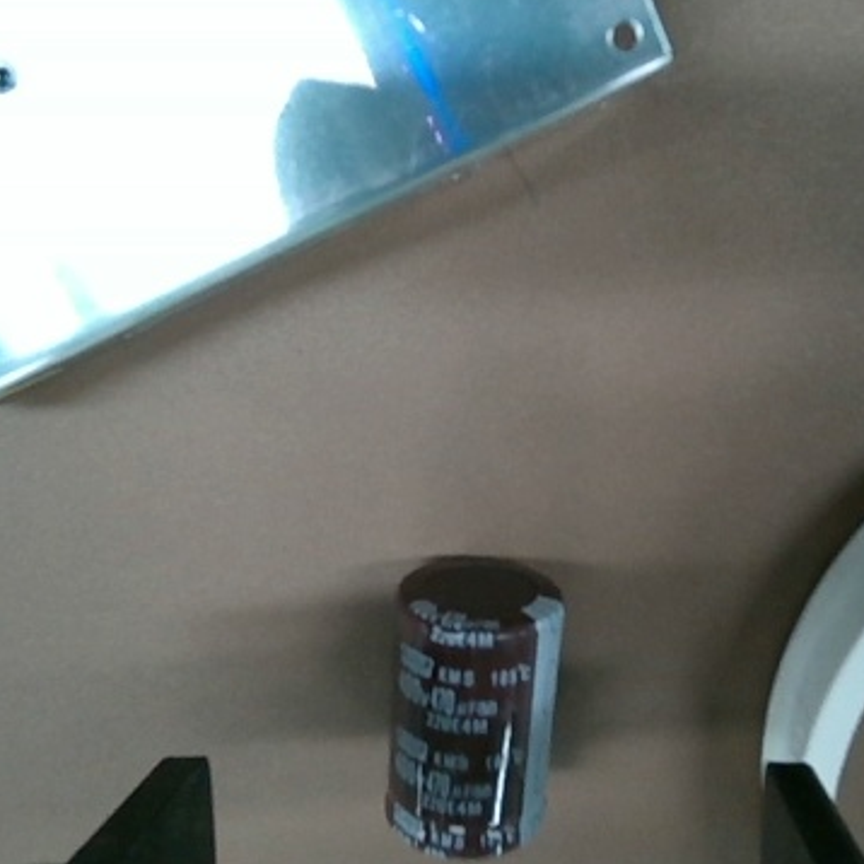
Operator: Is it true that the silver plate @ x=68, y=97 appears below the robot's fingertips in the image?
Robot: no
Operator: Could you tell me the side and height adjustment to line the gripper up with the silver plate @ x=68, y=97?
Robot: 50 mm to the left, 112 mm up
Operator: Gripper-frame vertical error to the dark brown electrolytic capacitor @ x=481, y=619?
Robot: 36 mm up
